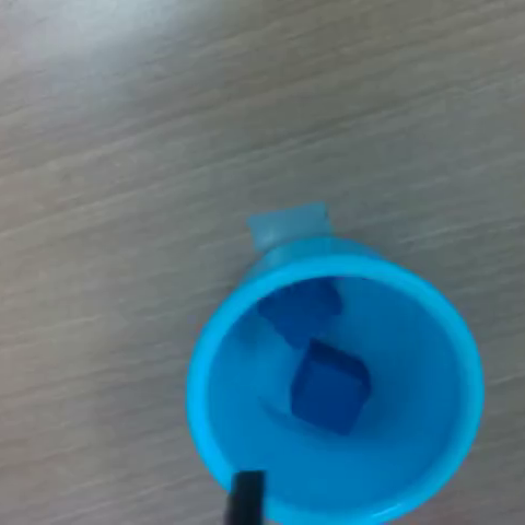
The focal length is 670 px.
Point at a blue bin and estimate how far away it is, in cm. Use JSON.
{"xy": [371, 475], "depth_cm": 24.9}
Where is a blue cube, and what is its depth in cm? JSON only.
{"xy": [331, 388], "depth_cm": 26.8}
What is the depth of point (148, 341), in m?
0.295
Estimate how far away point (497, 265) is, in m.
0.290
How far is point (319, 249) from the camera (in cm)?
24.0
